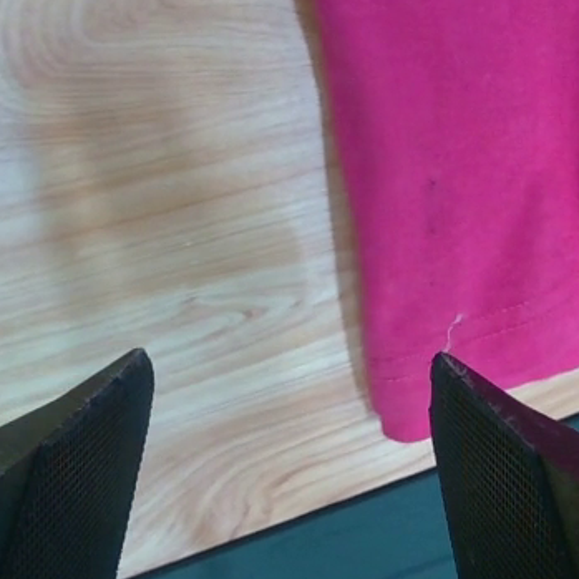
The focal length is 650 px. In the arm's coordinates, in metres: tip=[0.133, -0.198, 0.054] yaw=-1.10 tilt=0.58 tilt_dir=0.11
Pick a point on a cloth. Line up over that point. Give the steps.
Cloth: at (571, 65)
Where the gripper would land: (251, 304)
Gap right in the image ≈ 0.093 m
Gap up in the image ≈ 0.070 m
Image right, in the arm's axes = (cos(yaw), sin(yaw)) = (cos(-1.10), sin(-1.10)) = (0.454, -0.891)
Image up, in the arm's axes = (-sin(yaw), cos(yaw)) = (0.891, 0.454)
Move = gap right * image right + gap up * image up = 0.093 * (0.454, -0.891) + 0.070 * (0.891, 0.454) = (0.105, -0.051) m
New position = tip + move = (0.133, -0.198) + (0.105, -0.051) = (0.238, -0.249) m
Length of the move = sqrt(0.105^2 + (-0.051)^2) = 0.117 m
Lined up before moving (within 0.02 m)? 0.117 >= 0.02, so no
